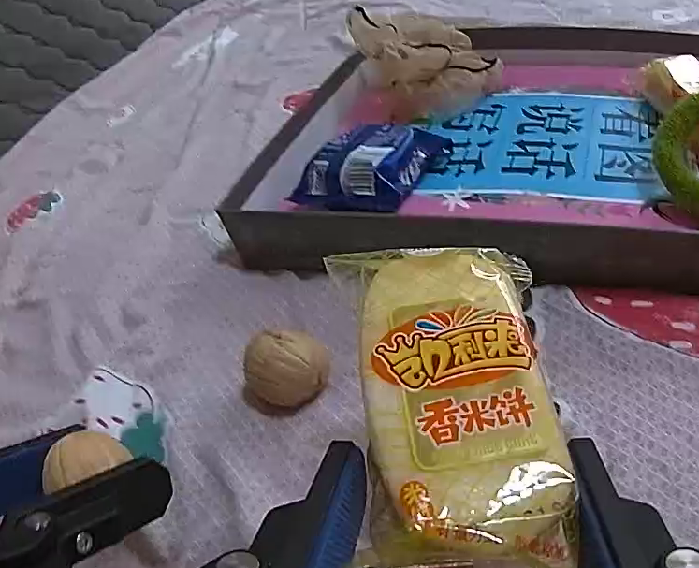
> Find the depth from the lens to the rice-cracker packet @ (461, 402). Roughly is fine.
4 inches
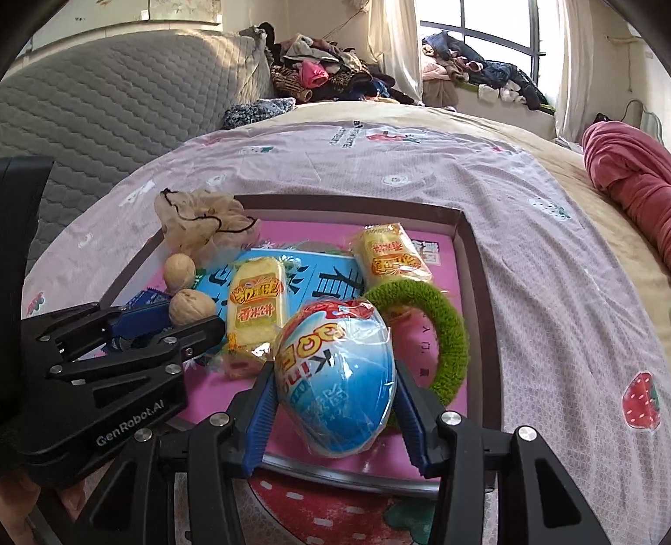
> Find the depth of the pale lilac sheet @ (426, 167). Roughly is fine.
14 inches
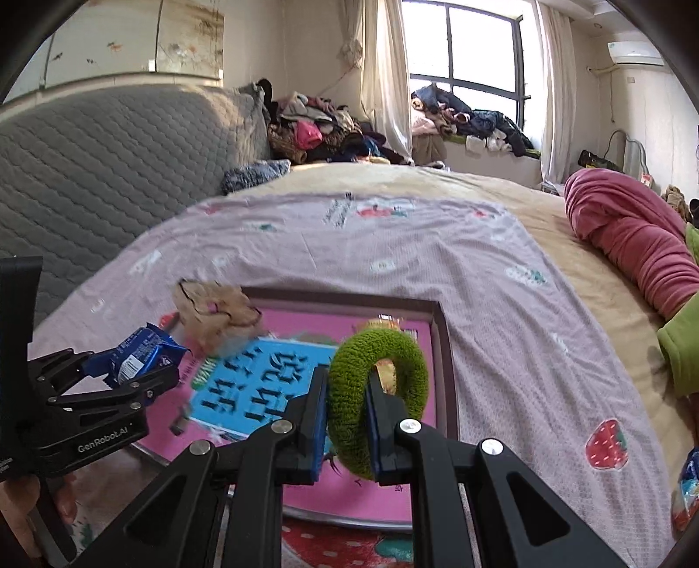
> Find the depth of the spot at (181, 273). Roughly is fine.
16 inches
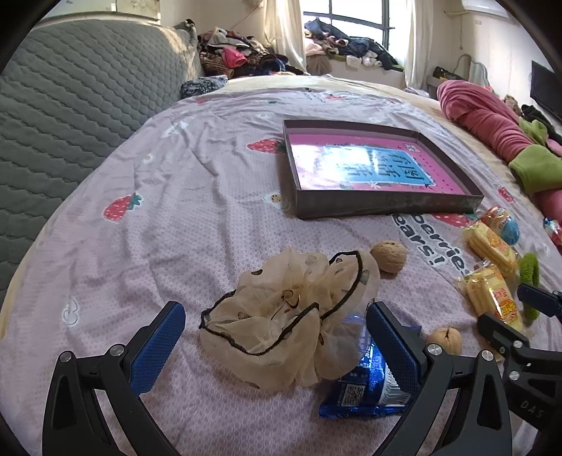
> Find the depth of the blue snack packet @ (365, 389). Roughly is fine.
4 inches
